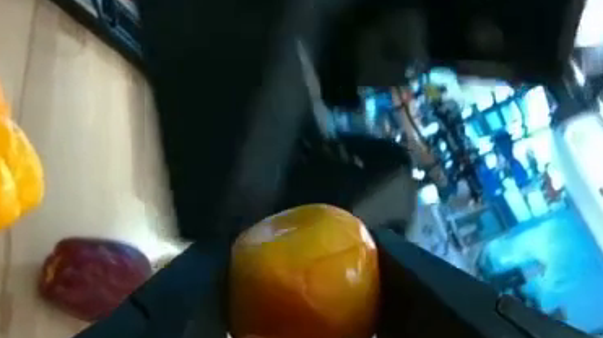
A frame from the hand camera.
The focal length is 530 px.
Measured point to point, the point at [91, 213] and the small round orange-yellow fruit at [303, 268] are 0.436 m apart.
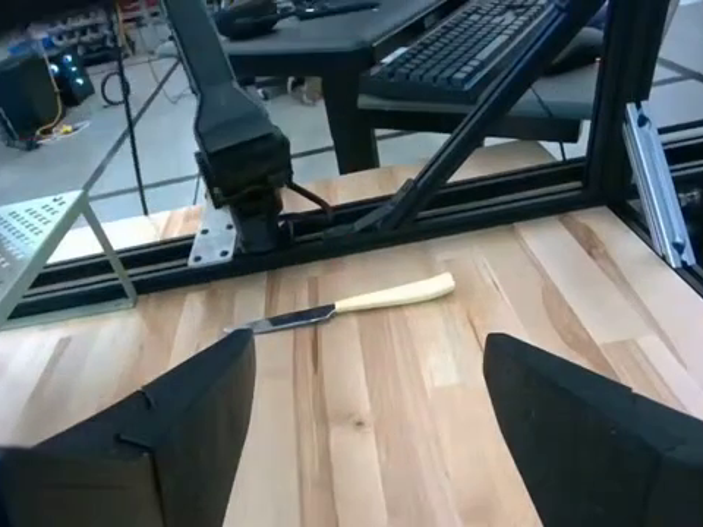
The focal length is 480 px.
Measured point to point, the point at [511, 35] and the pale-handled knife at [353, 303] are 0.503 m apart.
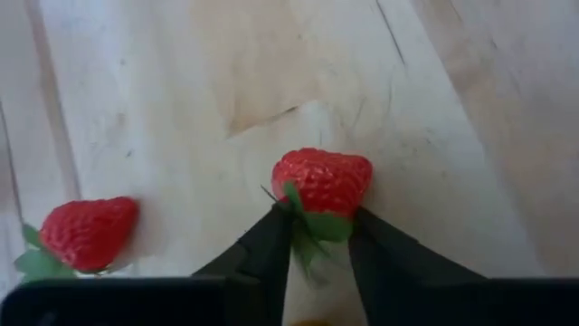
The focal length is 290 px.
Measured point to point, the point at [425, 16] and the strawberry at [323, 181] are 0.076 m apart.
